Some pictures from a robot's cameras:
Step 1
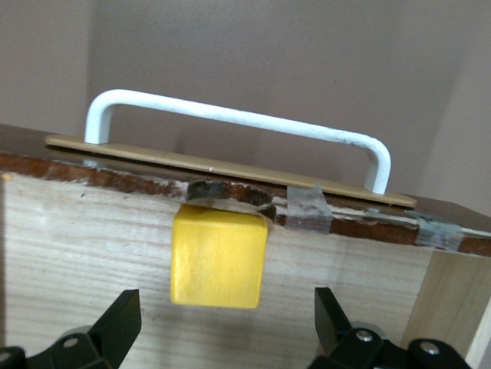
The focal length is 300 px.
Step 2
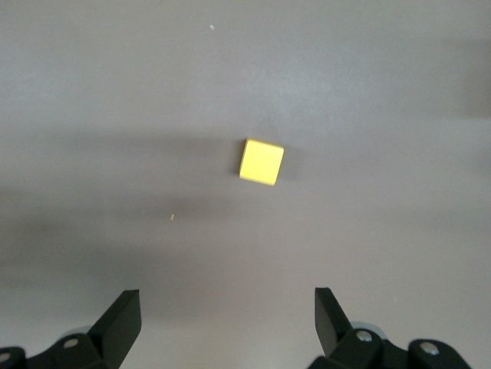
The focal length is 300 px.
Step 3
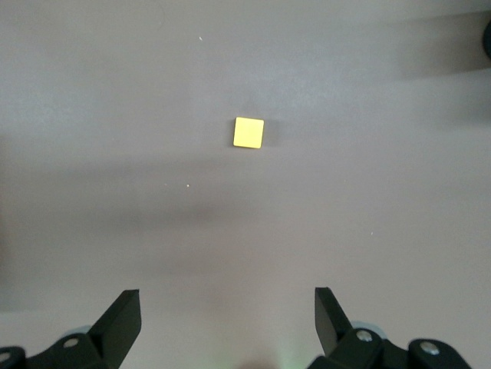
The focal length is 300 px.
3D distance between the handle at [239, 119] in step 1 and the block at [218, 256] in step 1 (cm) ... 7.0
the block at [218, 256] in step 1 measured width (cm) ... 4.7
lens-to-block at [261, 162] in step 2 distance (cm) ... 39.2
